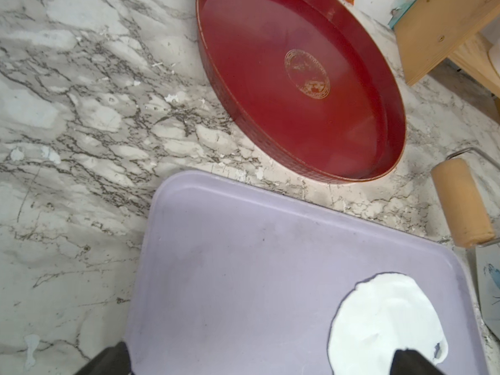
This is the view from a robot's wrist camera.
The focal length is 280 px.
<question>If the wooden roller near (x=462, y=202) tows the dough near (x=382, y=324) behind it, which way is the pair heading in the image, left or right?</question>
<answer>Right</answer>
<question>Working left-to-right across the frame, which of the dough near (x=382, y=324) and the wooden roller near (x=462, y=202) gets handled last, the wooden roller near (x=462, y=202) or the dough near (x=382, y=324)?</question>
<answer>The wooden roller</answer>
